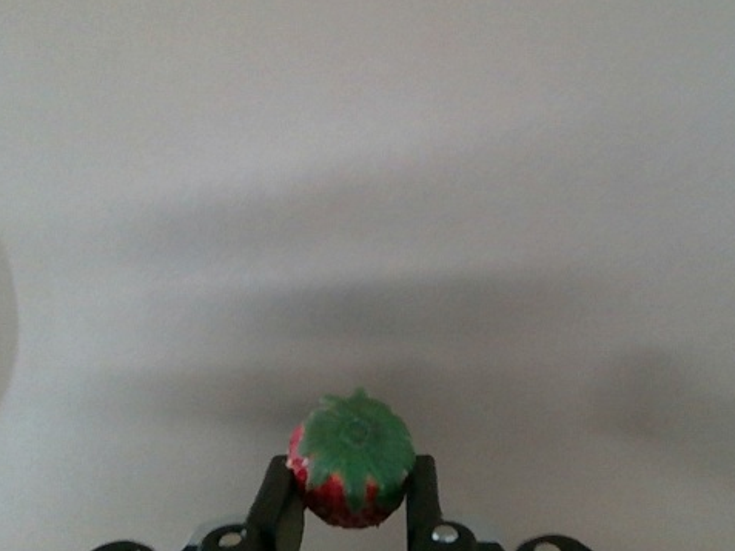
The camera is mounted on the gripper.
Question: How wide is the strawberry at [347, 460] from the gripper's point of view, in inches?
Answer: Around 1.2 inches across.

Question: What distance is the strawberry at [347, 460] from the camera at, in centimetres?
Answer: Depth: 14.2 centimetres.

